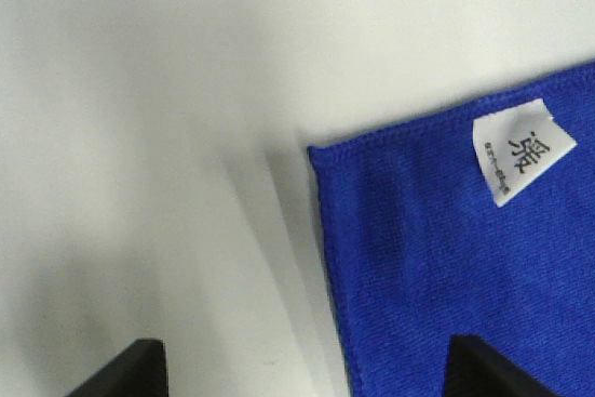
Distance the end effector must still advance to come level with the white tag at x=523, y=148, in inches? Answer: 2.2
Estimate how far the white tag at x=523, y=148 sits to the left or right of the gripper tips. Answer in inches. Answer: 2.6 to the right
